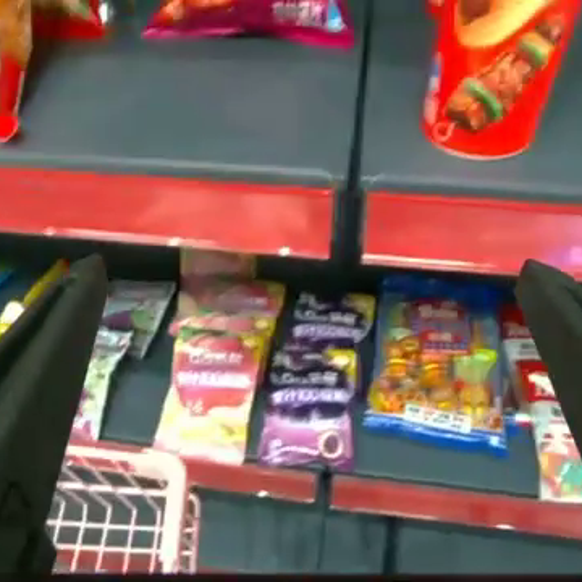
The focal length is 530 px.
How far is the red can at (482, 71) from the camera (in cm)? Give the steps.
Real span: about 6.1 cm
Edge pixels: (432, 63), (552, 83)
Span in the image = sqrt((552 - 432)^2 + (83 - 63)^2) = 122 px
Distance from the camera = focal length * real span / span in the image = 530 * 6.1 / 122 = 26.5 cm
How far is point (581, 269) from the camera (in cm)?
27.4
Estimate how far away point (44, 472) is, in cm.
8.9
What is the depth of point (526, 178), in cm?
27.4
